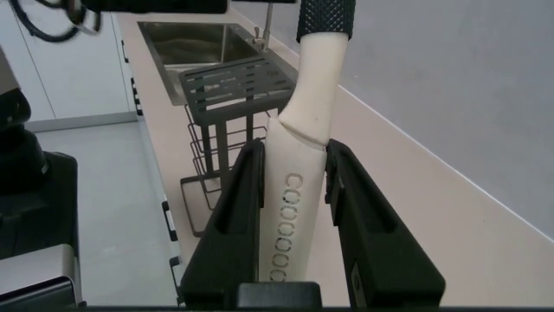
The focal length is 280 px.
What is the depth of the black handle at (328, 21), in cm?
10.9
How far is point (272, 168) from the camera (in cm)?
11.3
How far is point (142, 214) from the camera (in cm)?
125.3
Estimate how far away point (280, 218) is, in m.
0.12
